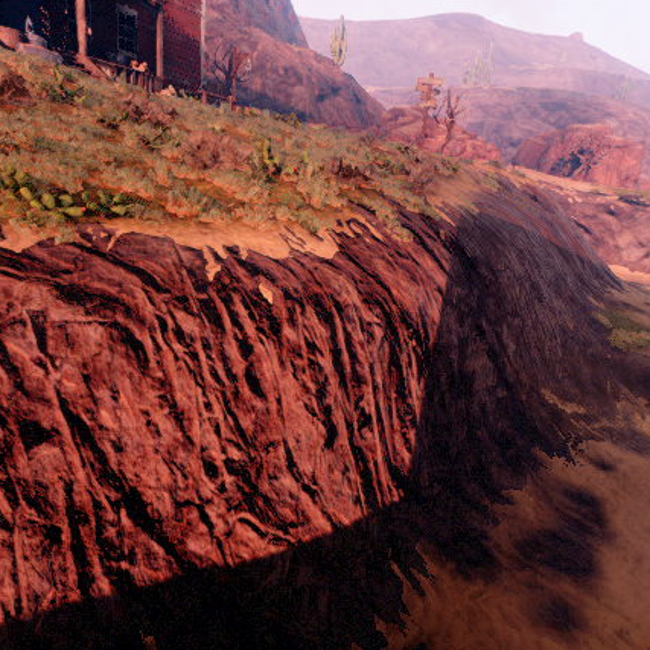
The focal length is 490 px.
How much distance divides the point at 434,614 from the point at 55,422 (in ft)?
18.2

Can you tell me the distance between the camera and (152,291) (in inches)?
245

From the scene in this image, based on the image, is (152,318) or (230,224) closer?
(152,318)

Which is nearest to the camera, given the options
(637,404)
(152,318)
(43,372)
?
(43,372)

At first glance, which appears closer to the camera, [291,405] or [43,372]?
[43,372]

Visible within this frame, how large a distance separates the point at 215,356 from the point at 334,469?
2392 millimetres

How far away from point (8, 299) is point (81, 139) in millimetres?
5198

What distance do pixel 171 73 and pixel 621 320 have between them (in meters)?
21.6

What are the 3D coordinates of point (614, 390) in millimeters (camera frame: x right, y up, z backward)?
(9089, -2064, -14530)

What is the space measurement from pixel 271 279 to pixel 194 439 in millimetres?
2466

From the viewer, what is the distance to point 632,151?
4212 cm

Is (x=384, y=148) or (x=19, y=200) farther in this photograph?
(x=384, y=148)

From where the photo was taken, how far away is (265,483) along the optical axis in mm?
6239

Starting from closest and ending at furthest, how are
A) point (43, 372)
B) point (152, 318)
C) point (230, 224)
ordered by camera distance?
point (43, 372) < point (152, 318) < point (230, 224)

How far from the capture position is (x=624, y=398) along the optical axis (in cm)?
1448

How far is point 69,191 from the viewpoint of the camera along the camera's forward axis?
7.38m

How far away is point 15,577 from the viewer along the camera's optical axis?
4758mm

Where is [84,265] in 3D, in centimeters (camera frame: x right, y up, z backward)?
(-285, 69, -611)

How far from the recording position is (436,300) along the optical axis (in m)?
9.69

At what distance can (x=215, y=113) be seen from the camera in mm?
15309

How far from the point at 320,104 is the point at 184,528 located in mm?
40605

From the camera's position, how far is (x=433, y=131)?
122ft

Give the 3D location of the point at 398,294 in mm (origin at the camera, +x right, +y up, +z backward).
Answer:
(1354, 535, -8833)
